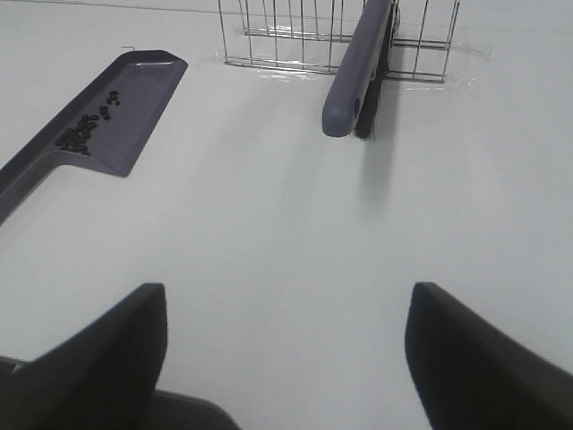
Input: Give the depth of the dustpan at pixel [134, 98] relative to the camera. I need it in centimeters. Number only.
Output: 57.6
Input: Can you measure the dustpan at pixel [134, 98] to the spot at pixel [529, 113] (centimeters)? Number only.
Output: 48.3
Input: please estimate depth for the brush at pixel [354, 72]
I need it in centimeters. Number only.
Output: 37.8
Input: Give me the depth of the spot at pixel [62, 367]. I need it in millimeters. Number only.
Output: 76
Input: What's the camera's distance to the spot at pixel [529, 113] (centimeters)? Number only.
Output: 53.4
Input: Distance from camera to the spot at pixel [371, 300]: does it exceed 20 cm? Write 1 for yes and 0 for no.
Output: 1
